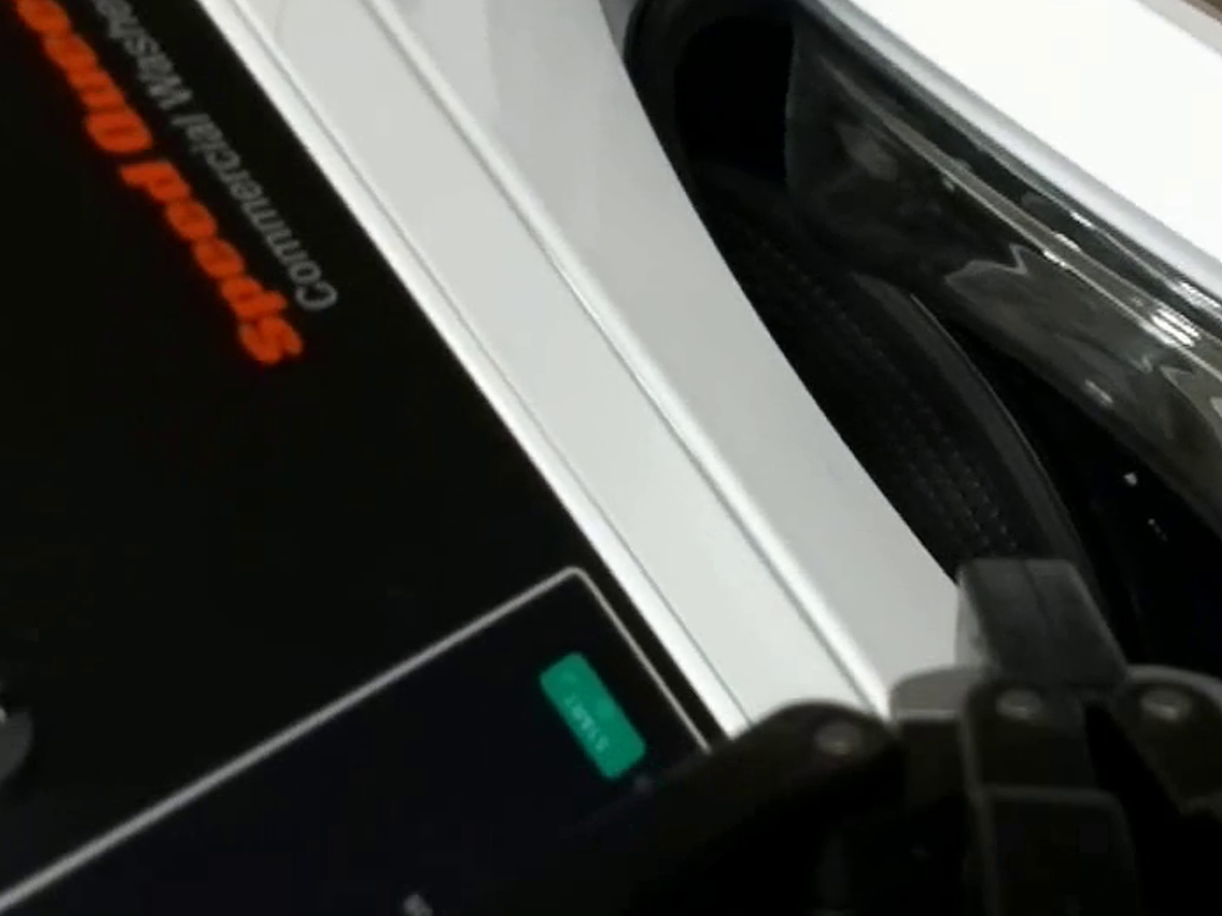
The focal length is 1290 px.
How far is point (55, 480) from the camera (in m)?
0.198
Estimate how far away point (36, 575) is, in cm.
18.9
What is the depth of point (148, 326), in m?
0.220
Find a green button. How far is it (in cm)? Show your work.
Location: (593, 714)
Edges: (554, 663), (631, 769)
Apparent size = √((631 - 554)² + (769 - 663)²) = 131 px
True size ≈ 2.4 cm
Depth = focal length · true size / apparent size = 1290 · 2.4 / 131 = 23.6 cm
